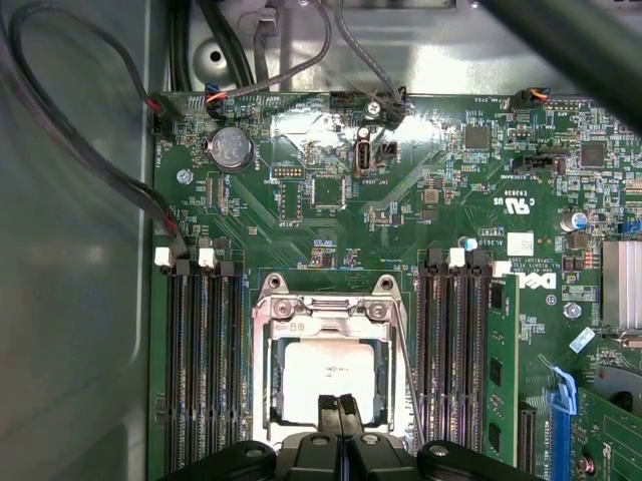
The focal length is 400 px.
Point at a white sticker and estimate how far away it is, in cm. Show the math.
Position in the image: (520, 243)
Edge pixels: (508, 244), (533, 244)
Size in the image = 533 - 508 = 25 px
Actual size ~ 1.2 cm
Depth = focal length * actual size / size in the image = 400 * 1.2 / 25 = 19.2 cm
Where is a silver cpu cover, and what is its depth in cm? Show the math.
Position in the image: (319, 343)
Edge pixels: (253, 360), (402, 357)
Size in the image = sqrt((402 - 253)**2 + (360 - 357)**2) = 149 px
Actual size ~ 7.3 cm
Depth = focal length * actual size / size in the image = 400 * 7.3 / 149 = 19.6 cm
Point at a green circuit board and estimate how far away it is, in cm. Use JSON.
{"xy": [313, 219], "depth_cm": 19.6}
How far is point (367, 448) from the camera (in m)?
0.11
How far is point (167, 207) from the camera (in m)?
0.17
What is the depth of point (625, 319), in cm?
18.1
